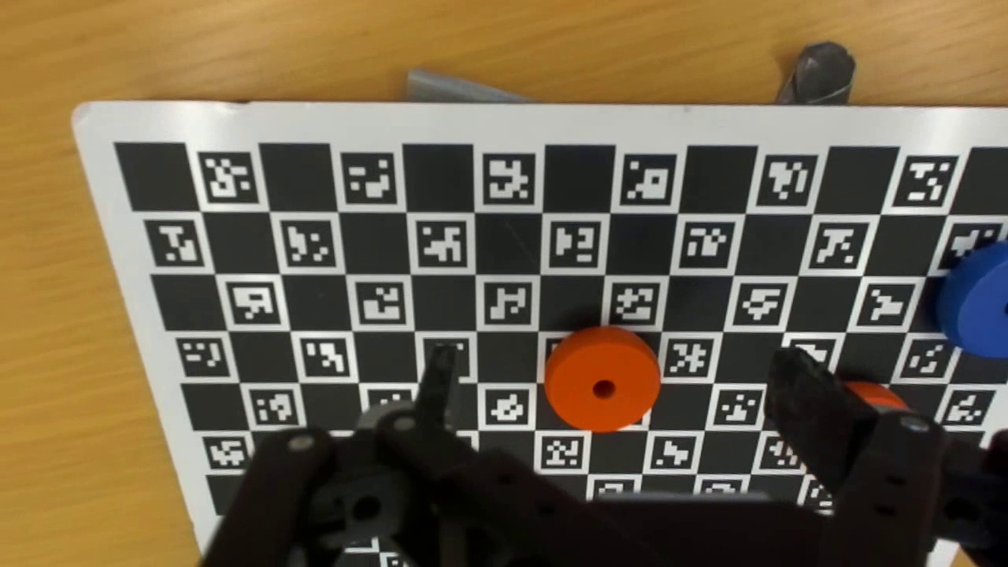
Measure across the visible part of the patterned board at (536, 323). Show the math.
True span: about 25.7 cm
Opposite edges: (132, 323), (934, 323)
Span in the image = 934 - 132 = 802 px
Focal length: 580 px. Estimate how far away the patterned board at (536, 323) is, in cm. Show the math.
Depth = focal length * true span / span in the image = 580 * 25.7 / 802 = 18.6 cm
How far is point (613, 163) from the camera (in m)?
0.164
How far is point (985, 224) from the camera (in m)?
0.172
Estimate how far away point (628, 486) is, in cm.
21.5
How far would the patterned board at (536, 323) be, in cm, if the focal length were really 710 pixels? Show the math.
Depth = focal length * true span / span in the image = 710 * 25.7 / 802 = 22.8 cm
